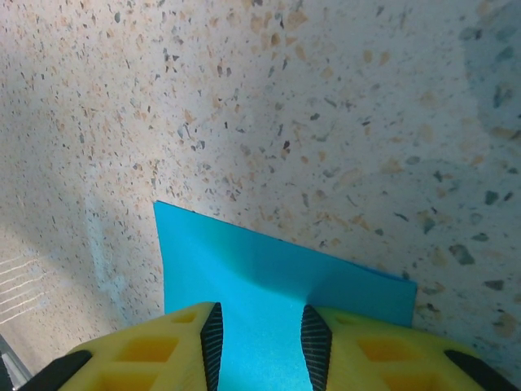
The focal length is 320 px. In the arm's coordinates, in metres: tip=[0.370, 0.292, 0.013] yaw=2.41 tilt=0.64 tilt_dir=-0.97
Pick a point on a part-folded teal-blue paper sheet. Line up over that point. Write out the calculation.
Part-folded teal-blue paper sheet: pixel (263, 277)
Where the gripper would land: (278, 306)
Error right in the picture: about -0.006 m
Error up in the picture: about 0.008 m
Picture right, in the arm's axes = (cos(yaw), sin(yaw)) = (cos(2.41), sin(2.41)) = (-0.744, 0.668)
Picture up, in the arm's axes = (-sin(yaw), cos(yaw)) = (-0.668, -0.744)
Move = error right * picture right + error up * picture up = -0.006 * (-0.744, 0.668) + 0.008 * (-0.668, -0.744) = (-0.001, -0.010) m
Goal = tip + move = (0.370, 0.292) + (-0.001, -0.010) = (0.369, 0.282) m
Distance to move = sqrt((-0.001)^2 + (-0.010)^2) = 0.010 m
Already lined up (within 0.02 m)? 0.010 < 0.02, so yes
